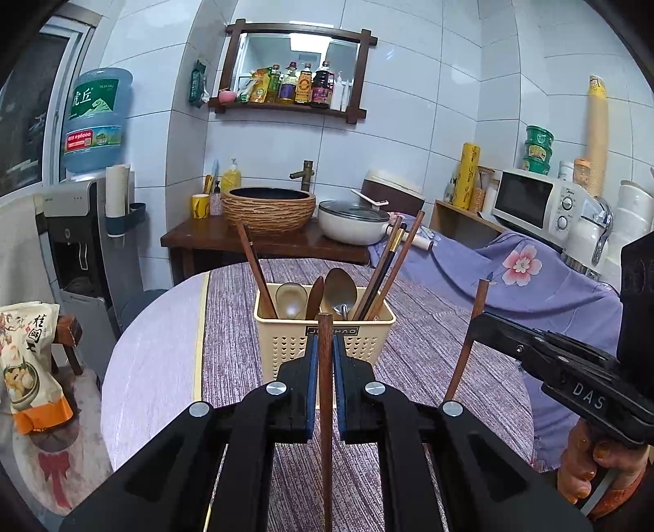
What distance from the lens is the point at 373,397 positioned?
7.3cm

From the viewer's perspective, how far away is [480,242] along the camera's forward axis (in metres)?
1.08

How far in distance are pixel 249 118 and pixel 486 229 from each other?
1.28 meters

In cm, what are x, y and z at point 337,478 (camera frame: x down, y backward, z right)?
(22.8, -21.3, 1.1)

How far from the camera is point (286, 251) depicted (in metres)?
0.86

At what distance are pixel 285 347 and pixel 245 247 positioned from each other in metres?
0.11

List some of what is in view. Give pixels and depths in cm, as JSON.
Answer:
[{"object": "utensil basket", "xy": [281, 348], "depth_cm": 24.3}]

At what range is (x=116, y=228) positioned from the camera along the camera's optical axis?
1.966ft

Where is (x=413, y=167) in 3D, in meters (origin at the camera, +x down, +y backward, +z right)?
(-0.588, -1.227, 0.471)

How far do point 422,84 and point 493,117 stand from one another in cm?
44.3

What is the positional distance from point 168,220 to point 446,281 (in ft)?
3.55

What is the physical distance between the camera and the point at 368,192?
1083 millimetres

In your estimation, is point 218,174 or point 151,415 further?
point 218,174

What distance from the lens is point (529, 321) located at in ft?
1.88

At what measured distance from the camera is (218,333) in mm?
407

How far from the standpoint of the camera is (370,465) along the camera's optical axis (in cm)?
23.2

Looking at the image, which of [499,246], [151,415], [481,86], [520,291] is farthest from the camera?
[481,86]

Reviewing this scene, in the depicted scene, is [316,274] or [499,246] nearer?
[316,274]
